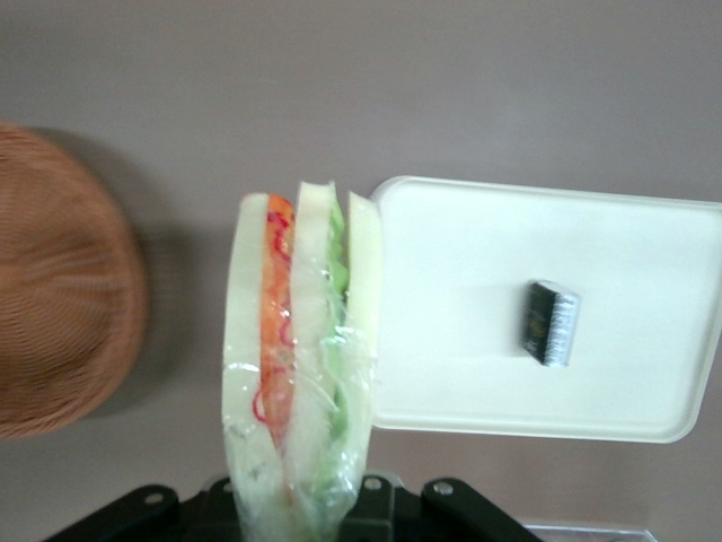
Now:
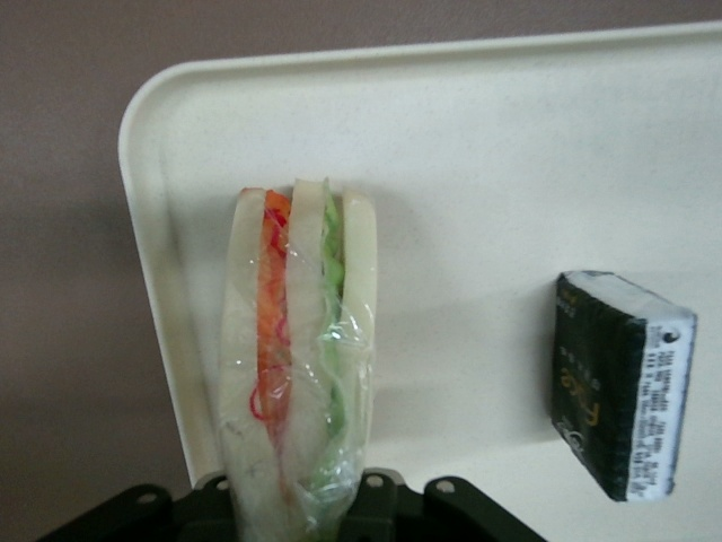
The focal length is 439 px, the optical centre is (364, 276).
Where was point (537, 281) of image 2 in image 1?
[525, 283]
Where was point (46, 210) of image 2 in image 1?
hidden
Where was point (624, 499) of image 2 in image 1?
[547, 364]
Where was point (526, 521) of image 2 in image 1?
[504, 398]
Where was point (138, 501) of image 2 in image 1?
on the gripper
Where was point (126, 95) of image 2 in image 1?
[378, 180]
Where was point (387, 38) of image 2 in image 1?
[483, 178]
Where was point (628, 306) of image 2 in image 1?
[558, 291]
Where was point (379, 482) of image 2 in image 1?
on the gripper
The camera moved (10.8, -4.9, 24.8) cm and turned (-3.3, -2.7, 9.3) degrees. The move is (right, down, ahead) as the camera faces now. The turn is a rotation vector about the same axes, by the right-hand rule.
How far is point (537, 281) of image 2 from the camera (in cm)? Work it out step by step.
Same point in image 1: (525, 283)
Lens distortion: small
Without the rotation = (525, 283) rotated by (3.3, 2.7, -9.3) degrees = (546, 229)
Disparity in y = 229 - 281 = -52 px
Pixels from centre = 229 - 276 = -47 px
Depth = (focal length * move down - pixels from centre * move ahead) / disparity = (439 * (-4.9) - (-47) * 24.8) / (-52) = (-2151.1 - (-1165.6)) / (-52) = -985.5 / (-52) = 19.0 cm
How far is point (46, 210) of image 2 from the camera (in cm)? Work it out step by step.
Same point in image 1: hidden, so can't triangulate
Depth: about 17.9 cm
